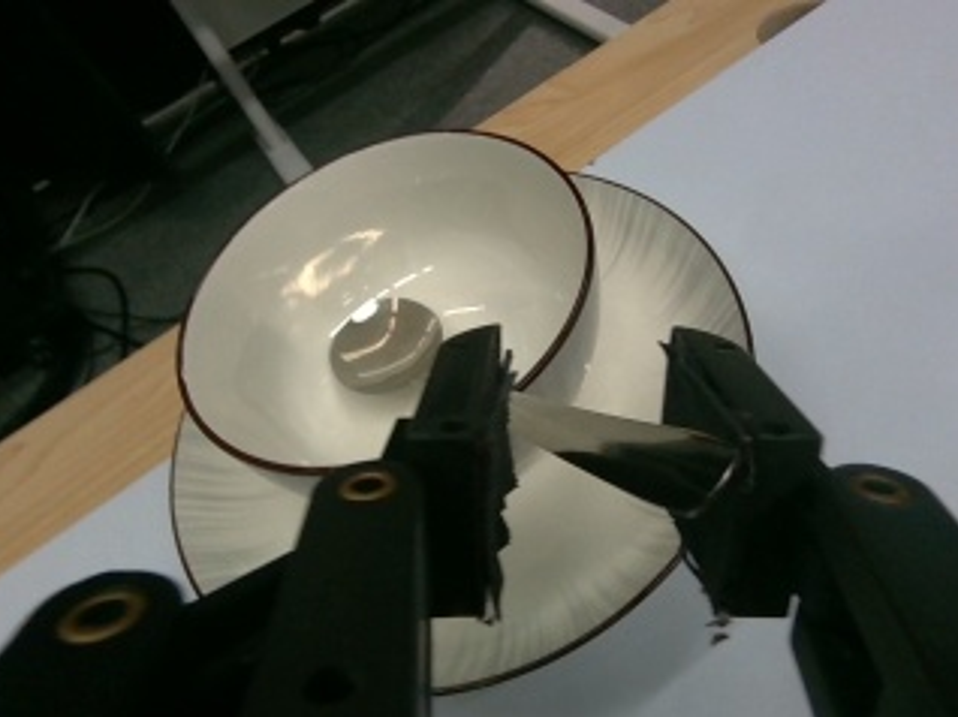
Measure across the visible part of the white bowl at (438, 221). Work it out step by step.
Real size ≈ 11.2 cm
Opposite edges: (182, 388), (579, 205)
Apparent size = sqrt((579 - 182)^2 + (388 - 205)^2) = 437 px
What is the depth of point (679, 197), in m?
0.260
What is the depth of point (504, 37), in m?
1.631
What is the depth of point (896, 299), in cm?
21.1
